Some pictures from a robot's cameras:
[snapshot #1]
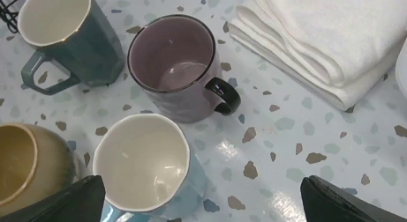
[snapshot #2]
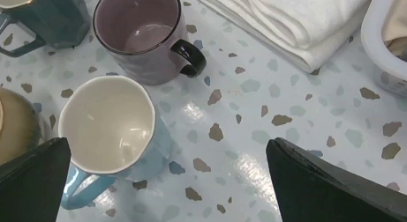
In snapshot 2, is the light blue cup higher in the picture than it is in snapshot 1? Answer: yes
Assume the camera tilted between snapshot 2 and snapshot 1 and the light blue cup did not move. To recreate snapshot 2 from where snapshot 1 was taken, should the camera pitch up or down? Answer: down
